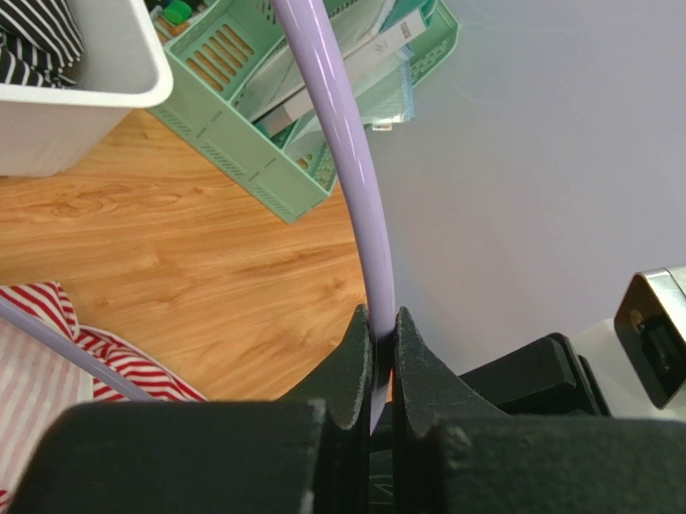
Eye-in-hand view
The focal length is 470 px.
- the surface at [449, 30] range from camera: 643mm
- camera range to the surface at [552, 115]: 587mm
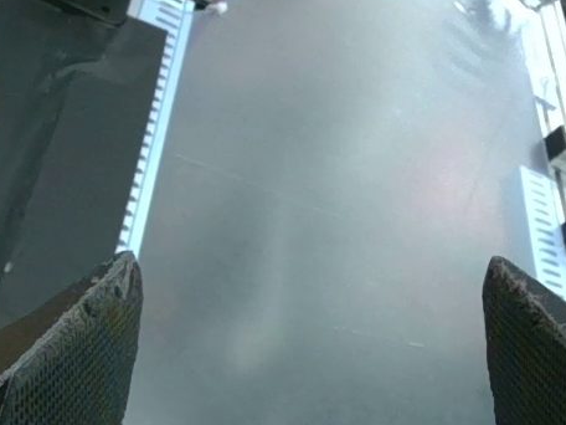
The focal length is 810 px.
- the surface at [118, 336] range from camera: 131mm
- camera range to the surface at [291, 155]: 595mm
